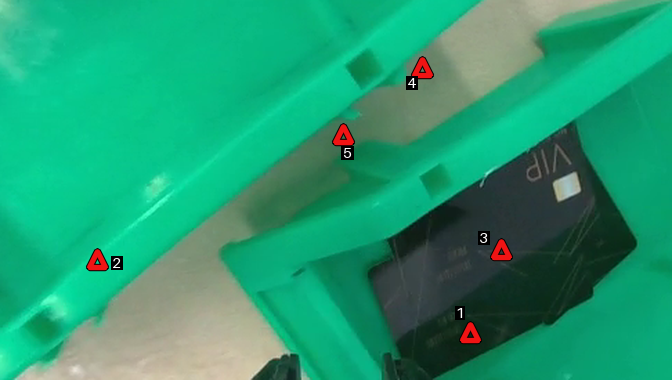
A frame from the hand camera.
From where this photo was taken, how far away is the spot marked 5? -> The z-distance from the camera to the spot marked 5 is 21.7 cm.
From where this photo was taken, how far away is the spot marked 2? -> The distance from the camera to the spot marked 2 is 12.6 cm.
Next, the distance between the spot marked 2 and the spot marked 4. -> From the spot marked 2 to the spot marked 4 it is 13.9 cm.
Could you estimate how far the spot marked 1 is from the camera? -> The spot marked 1 lies at roughly 23.5 cm from the camera.
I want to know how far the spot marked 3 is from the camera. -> In camera coordinates, the spot marked 3 has a depth of 23.3 cm.
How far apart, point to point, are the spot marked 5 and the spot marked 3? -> A string stretched from the spot marked 5 to the spot marked 3 would measure 7.7 cm.
